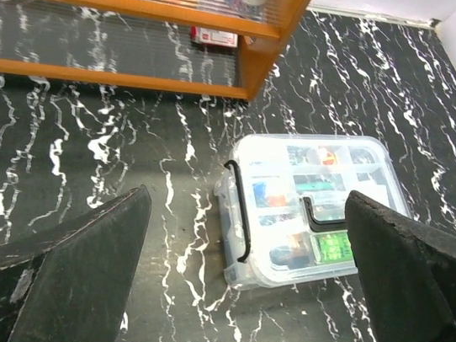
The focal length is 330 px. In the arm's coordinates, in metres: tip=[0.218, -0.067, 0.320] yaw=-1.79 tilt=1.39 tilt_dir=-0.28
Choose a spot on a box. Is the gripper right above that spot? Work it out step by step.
Box: at (284, 186)
Spot straight below the gripper: (164, 284)
Gap right in the image: about 0.106 m
Gap up in the image: about 0.094 m
Image right, in the arm's axes = (cos(yaw), sin(yaw)) = (cos(-1.79), sin(-1.79)) = (-0.217, -0.976)
Image up, in the arm's axes = (-sin(yaw), cos(yaw)) = (0.976, -0.217)
Move = gap right * image right + gap up * image up = 0.106 * (-0.217, -0.976) + 0.094 * (0.976, -0.217) = (0.069, -0.124) m
Target = tip + move = (0.218, -0.067) + (0.069, -0.124) = (0.287, -0.191) m
Length of the move = sqrt(0.069^2 + (-0.124)^2) = 0.142 m
Lined up (within 0.02 m)? 0.142 >= 0.02, so no
